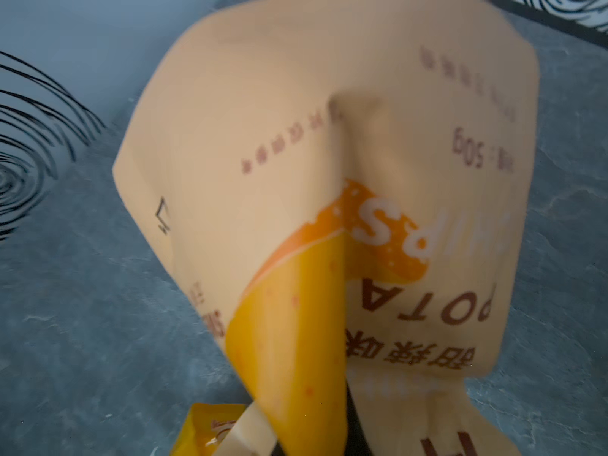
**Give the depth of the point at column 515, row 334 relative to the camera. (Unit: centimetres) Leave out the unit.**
19.0

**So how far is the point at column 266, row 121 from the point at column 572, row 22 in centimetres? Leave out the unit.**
40.1

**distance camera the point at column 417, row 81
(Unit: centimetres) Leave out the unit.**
5.3

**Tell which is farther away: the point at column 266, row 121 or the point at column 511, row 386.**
point at column 511, row 386

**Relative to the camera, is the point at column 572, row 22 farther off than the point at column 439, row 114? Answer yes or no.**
yes

